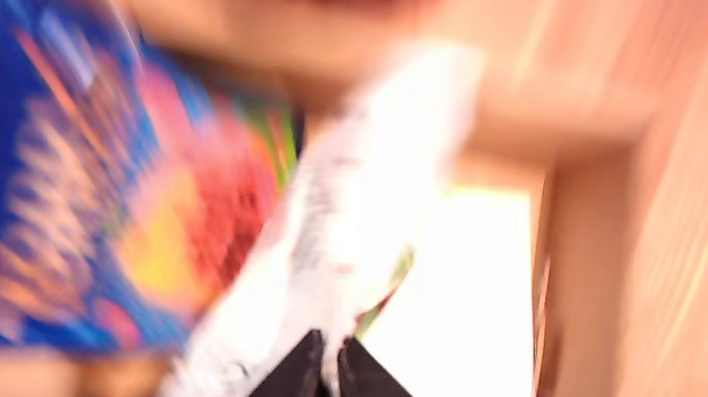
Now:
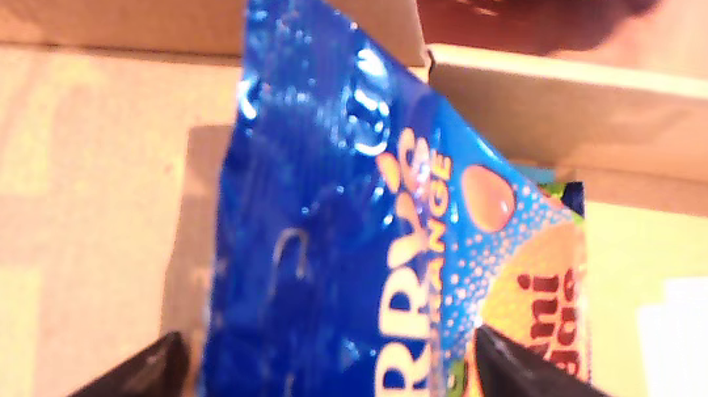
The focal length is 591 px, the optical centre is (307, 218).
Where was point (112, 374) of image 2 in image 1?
on the gripper
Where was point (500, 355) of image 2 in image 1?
on the gripper
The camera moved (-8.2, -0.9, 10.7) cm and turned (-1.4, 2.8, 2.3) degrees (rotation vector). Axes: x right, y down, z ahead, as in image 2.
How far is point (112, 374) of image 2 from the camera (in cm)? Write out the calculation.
Match in image 1: it moves with the camera, so can't triangulate
Depth by eye ~ 10.9 cm
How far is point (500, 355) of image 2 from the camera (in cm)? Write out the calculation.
Match in image 1: it moves with the camera, so can't triangulate
Depth by eye ~ 11.6 cm
